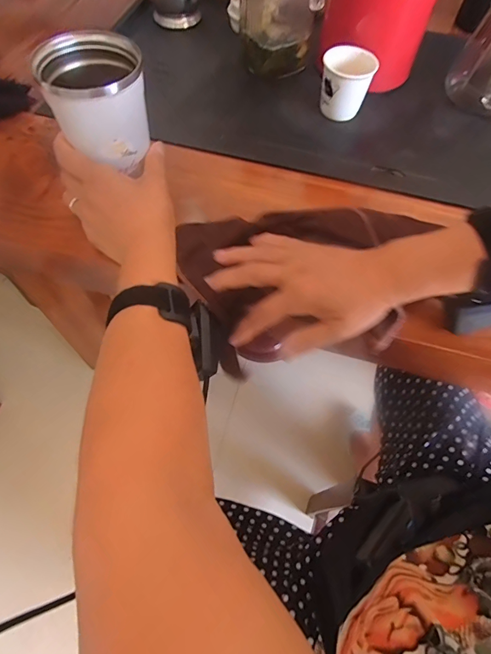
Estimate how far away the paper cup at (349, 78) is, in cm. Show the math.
Opposite edges: (348, 45), (348, 121)
Actual span ≈ 9.3 cm
Apparent span = 121 − 45 = 76 px
Focal length ≈ 380 px
Distance = focal length × actual span ÷ apparent span = 380 × 9.3 ÷ 76 = 46.5 cm
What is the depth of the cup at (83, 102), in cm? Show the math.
Opposite edges: (95, 30), (95, 161)
Actual span ≈ 11.4 cm
Apparent span = 161 − 30 = 131 px
Distance = focal length × actual span ÷ apparent span = 380 × 11.4 ÷ 131 = 33.1 cm
